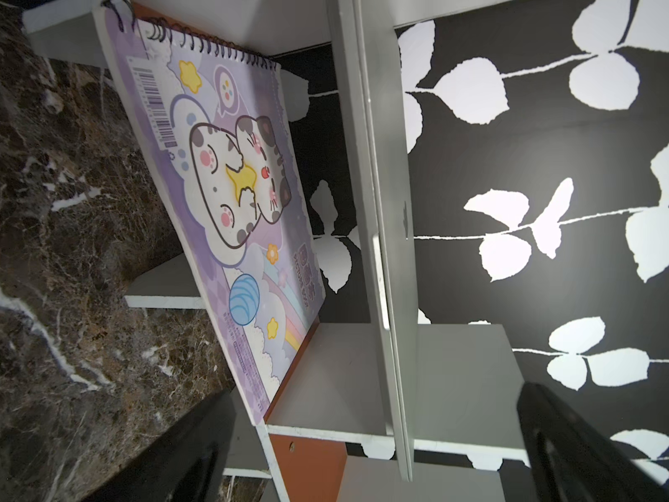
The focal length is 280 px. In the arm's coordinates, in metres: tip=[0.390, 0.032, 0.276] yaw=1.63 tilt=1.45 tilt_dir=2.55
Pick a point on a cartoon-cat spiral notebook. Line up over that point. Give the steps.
Cartoon-cat spiral notebook: pixel (235, 182)
Where the gripper would land: (59, 399)
Offset right in the picture: about 0.060 m
Offset up in the picture: about 0.149 m
Picture right, in the arm's axes = (cos(yaw), sin(yaw)) = (cos(1.63), sin(1.63)) = (-0.059, 0.998)
Picture up, in the arm's axes = (-sin(yaw), cos(yaw)) = (-0.998, -0.059)
Move = offset right * picture right + offset up * picture up = 0.060 * (-0.059, 0.998) + 0.149 * (-0.998, -0.059) = (-0.152, 0.051) m
New position = tip + move = (0.390, 0.032) + (-0.152, 0.051) = (0.238, 0.083) m
Length of the move = sqrt((-0.152)^2 + 0.051^2) = 0.160 m
Already lined up (within 0.02 m)? 0.160 >= 0.02, so no
